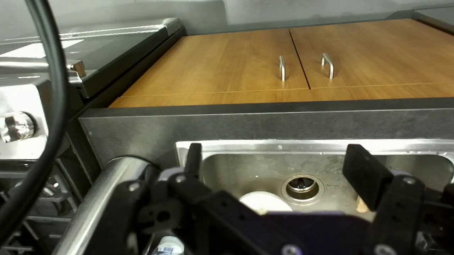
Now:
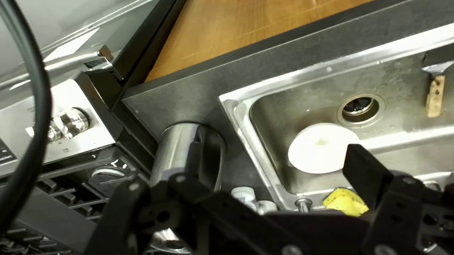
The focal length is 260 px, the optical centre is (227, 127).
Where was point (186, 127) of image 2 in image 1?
[135, 162]
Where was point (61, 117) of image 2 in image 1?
[7, 118]
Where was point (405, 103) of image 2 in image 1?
[340, 193]
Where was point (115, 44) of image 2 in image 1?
[93, 61]
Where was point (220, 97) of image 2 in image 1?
[177, 143]
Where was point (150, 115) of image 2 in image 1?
[102, 141]
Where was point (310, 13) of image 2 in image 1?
[277, 93]
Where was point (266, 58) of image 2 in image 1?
[229, 121]
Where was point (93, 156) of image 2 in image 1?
[26, 165]
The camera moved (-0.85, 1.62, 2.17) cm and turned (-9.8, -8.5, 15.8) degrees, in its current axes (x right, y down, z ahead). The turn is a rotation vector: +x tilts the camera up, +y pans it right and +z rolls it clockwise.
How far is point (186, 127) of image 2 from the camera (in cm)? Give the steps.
In image 1: (135, 162)
Lens distortion: small
With the camera's turn undone = (135, 162) rotated by (9.8, 8.5, -15.8) degrees = (183, 135)
Shift in y = 135 − 127 = 8 px, too small to triangulate
Depth by eye ≈ 54.9 cm
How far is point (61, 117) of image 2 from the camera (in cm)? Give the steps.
In image 1: (7, 118)
Lens distortion: small
With the camera's turn undone = (7, 118) rotated by (9.8, 8.5, -15.8) degrees = (65, 126)
Shift in y = 126 − 117 = 9 px, too small to triangulate
Depth by eye ≈ 44.7 cm
